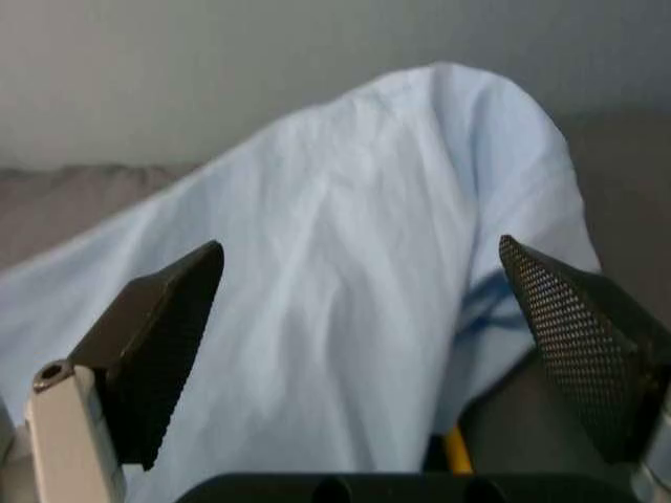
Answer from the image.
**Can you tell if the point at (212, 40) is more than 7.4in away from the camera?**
Yes

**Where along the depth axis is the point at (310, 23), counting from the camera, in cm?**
38.7cm

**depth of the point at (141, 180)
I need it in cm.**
60.0cm

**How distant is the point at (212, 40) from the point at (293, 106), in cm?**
12.7cm

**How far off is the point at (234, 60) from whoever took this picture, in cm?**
45.5cm

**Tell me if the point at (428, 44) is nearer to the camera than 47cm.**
Yes

